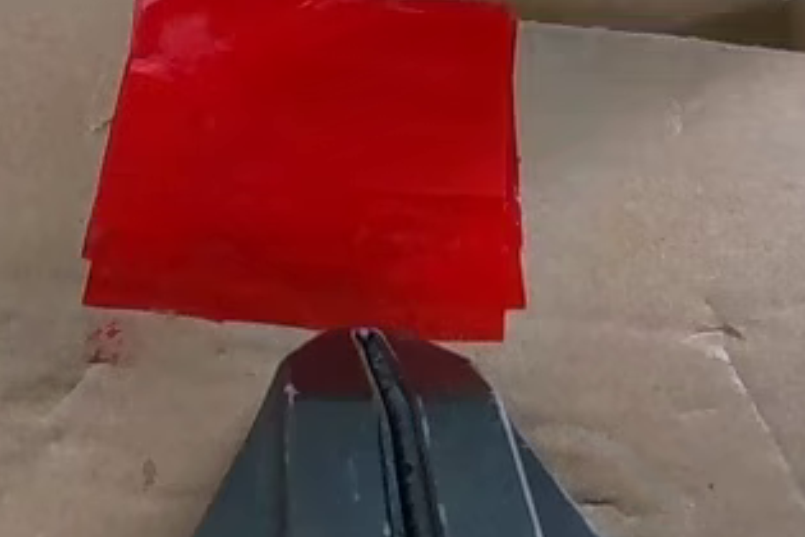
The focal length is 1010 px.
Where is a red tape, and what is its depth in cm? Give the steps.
Location: (310, 159)
Edge pixels: (109, 136), (517, 172)
Apparent span = √((517 - 109)² + (172 - 136)²) = 410 px
True span ≈ 4.7 cm
Distance = focal length · true span / apparent span = 1010 · 4.7 / 410 = 11.6 cm
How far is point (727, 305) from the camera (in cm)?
10.9
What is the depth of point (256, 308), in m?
0.108
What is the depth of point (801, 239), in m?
0.114
